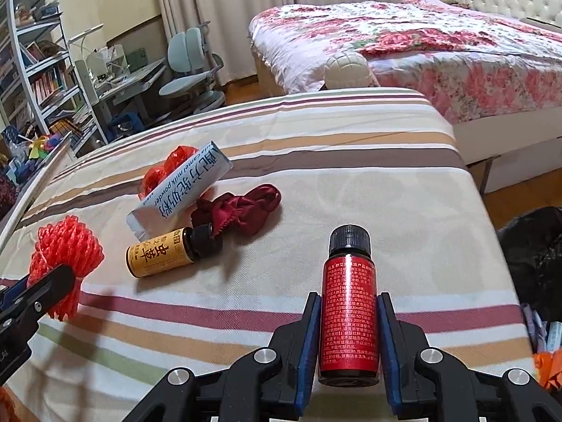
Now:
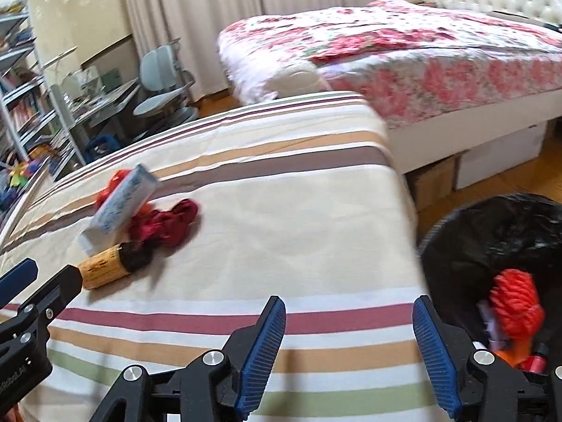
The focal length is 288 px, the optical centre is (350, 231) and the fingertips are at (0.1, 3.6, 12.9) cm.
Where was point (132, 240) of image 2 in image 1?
[198, 225]
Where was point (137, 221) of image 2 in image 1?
[206, 204]
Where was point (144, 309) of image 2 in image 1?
[218, 304]
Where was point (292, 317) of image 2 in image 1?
[399, 317]
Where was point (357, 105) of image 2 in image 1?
[424, 104]
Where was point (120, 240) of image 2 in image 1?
[182, 224]
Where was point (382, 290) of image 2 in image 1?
[483, 292]
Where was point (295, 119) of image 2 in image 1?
[365, 111]
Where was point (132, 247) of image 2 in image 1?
[208, 234]
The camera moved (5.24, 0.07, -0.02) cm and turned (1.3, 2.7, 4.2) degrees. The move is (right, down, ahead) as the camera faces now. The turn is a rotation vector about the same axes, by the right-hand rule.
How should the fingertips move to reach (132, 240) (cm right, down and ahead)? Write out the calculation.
Same point in image 1: (198, 225)
Lens distortion: too large to triangulate
Depth by eye ≈ 16.7 cm
Right of the camera ≈ -16.0 cm
Down from the camera ≈ 0.6 cm
Offset = (right, down, depth) − fingertips = (-16.0, 0.6, 16.7) − (0.1, 3.6, 12.9) = (-16.1, -3.0, 3.8) cm
Between the fingers? no
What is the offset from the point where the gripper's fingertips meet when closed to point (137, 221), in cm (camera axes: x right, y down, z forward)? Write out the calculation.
Same point in image 1: (206, 204)
Lens distortion: too large to triangulate
Depth by eye ≈ 17.5 cm
Right of the camera ≈ -16.2 cm
Down from the camera ≈ -0.8 cm
Offset = (right, down, depth) − fingertips = (-16.2, -0.8, 17.5) − (0.1, 3.6, 12.9) = (-16.3, -4.4, 4.6) cm
Between the fingers? no
